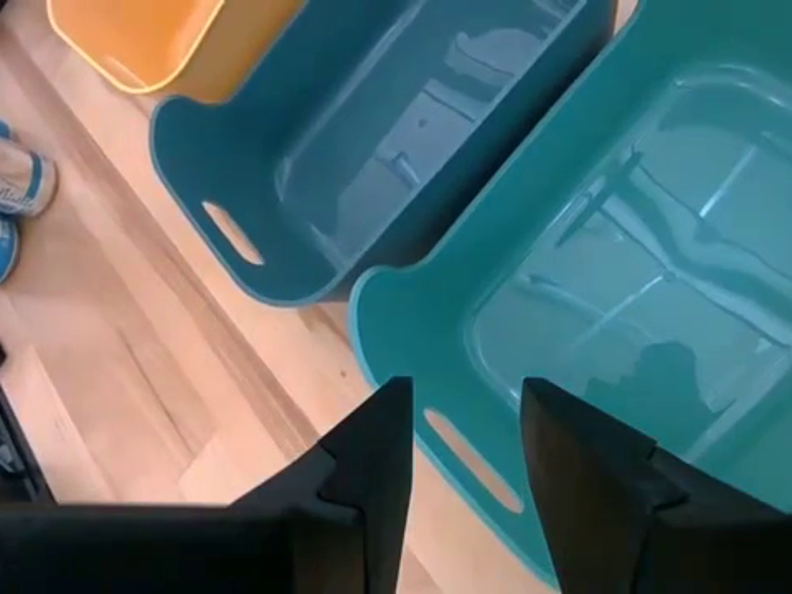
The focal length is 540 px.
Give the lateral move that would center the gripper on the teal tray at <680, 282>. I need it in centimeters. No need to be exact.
Right 10 cm
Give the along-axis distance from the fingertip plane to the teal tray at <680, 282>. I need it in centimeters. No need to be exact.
11 cm
